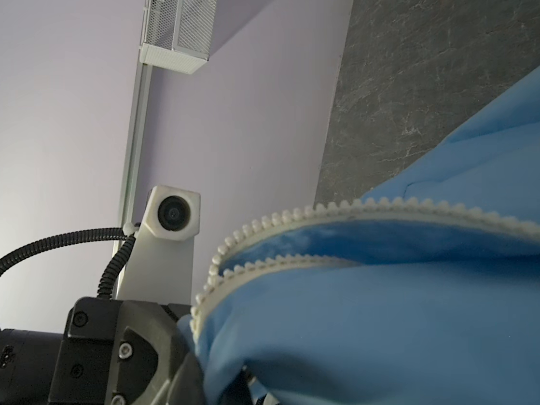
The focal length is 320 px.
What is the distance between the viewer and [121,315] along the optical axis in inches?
6.37

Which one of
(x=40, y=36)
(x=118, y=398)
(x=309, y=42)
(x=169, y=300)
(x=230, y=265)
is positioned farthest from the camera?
(x=309, y=42)

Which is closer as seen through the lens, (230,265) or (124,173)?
(230,265)

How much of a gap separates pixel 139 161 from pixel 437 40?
1.649 feet

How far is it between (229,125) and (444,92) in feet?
1.212

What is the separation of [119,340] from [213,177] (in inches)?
20.97

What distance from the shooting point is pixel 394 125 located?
1.710 ft

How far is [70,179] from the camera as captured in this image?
0.572 m

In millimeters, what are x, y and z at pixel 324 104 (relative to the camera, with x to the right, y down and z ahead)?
(112, -200, 727)

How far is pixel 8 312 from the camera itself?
57.6 centimetres

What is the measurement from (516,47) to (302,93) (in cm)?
38.1

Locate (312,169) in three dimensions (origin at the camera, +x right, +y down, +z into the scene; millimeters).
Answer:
(87, -71, 743)

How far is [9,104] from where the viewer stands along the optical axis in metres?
0.513

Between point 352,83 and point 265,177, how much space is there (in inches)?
9.35

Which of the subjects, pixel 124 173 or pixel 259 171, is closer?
pixel 124 173

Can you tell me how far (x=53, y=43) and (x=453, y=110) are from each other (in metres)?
0.640

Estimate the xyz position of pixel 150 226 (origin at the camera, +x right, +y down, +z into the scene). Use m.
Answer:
(-0.068, 0.012, 0.176)

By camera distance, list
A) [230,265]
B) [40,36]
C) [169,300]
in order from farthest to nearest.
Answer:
[40,36], [169,300], [230,265]

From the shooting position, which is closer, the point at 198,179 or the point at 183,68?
the point at 183,68

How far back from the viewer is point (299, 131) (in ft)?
2.357

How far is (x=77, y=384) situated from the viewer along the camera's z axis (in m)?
0.145

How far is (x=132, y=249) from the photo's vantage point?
18.1 centimetres

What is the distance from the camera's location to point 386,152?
53.2 centimetres
